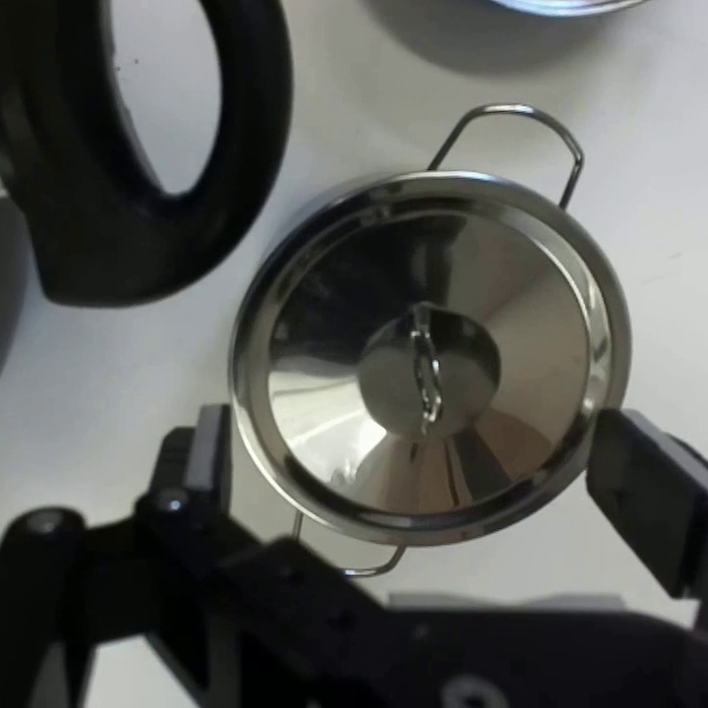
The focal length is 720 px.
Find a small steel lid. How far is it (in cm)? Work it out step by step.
Pixel: (429, 350)
Opposite edges: (260, 468), (598, 249)
Apparent size = sqrt((598 - 260)^2 + (468 - 249)^2) = 403 px
Physical size ≈ 9.9 cm
Distance from the camera = focal length * physical size / apparent size = 720 * 9.9 / 403 = 17.7 cm
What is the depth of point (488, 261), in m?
0.17
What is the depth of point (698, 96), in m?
0.22
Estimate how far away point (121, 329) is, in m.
0.25
